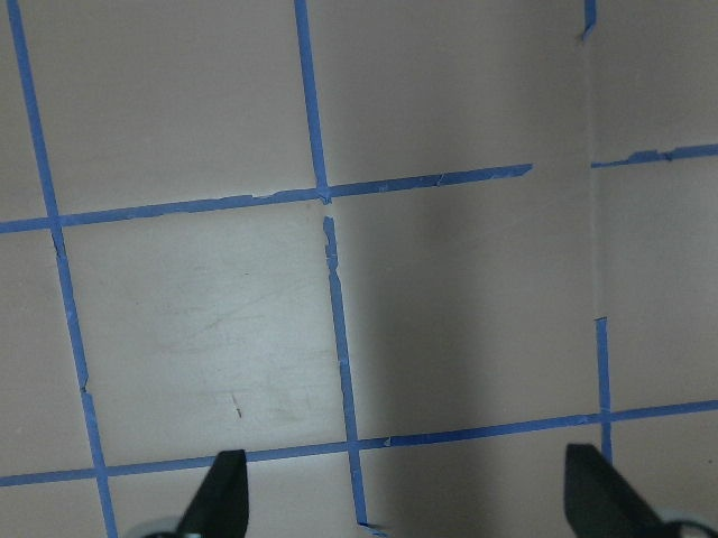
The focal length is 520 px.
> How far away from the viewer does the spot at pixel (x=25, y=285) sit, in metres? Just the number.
0.47
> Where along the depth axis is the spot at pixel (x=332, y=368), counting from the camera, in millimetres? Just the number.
485
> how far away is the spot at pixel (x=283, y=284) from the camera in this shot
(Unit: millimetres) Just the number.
474
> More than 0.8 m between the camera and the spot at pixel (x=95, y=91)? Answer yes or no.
No.
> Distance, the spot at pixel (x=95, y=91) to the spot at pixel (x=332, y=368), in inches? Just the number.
13
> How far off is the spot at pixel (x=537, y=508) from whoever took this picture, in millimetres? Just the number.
507
